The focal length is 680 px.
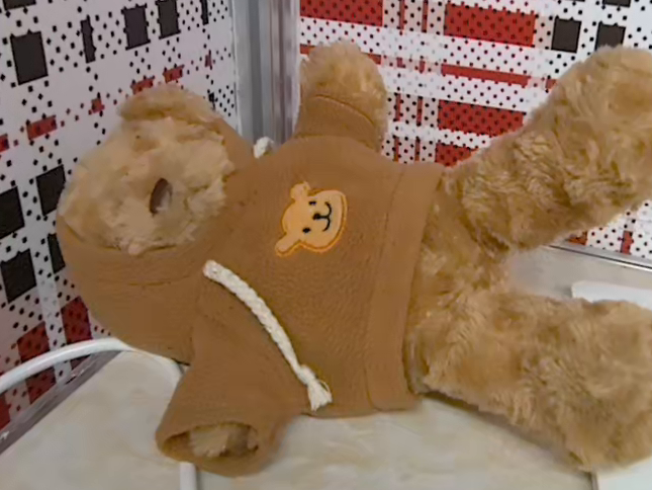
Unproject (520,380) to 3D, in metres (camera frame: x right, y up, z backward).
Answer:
(0.082, -0.052, -0.273)

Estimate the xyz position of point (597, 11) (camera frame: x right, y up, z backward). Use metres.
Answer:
(0.189, 0.151, -0.442)

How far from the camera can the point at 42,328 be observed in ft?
1.341

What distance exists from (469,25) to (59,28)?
0.884 feet

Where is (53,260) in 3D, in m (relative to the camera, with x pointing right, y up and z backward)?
(-0.146, -0.007, -0.406)

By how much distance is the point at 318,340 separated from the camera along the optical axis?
313 mm

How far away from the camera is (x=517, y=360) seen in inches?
10.75

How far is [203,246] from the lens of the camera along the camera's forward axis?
0.322 m

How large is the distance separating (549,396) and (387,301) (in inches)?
3.20

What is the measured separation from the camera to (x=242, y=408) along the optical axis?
0.298 metres

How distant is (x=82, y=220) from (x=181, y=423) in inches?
4.20

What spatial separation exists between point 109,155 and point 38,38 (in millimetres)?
74

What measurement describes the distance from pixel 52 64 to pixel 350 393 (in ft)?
0.733

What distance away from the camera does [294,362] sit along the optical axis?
0.313 metres

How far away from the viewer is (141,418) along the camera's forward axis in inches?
13.58

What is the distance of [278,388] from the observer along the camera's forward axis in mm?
308

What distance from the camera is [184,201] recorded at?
318 millimetres

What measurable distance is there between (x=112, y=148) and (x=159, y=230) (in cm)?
5.6
